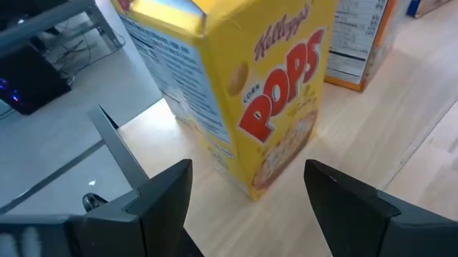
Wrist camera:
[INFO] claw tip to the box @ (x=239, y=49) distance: 2.2 inches.
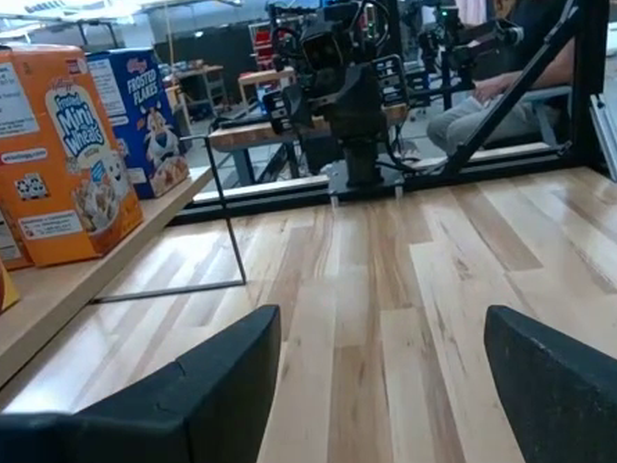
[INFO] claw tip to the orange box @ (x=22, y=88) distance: 9.7 inches.
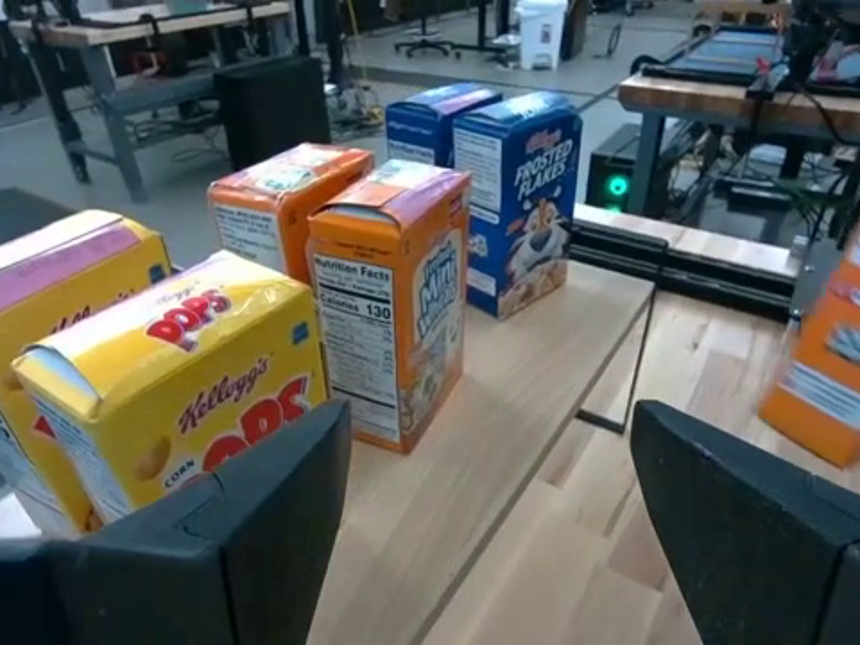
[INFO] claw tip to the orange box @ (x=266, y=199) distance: 6.8 inches.
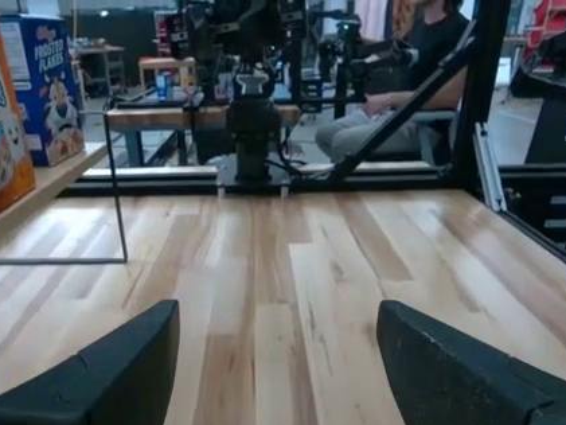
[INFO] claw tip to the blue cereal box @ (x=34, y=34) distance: 14.1 inches.
